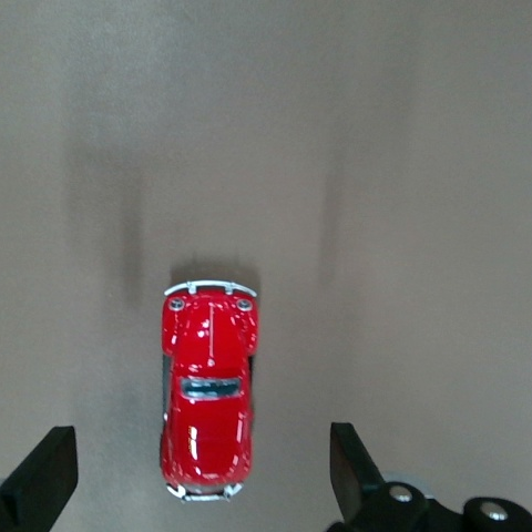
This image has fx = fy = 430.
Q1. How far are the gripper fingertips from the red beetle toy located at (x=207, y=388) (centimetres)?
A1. 3.0 cm

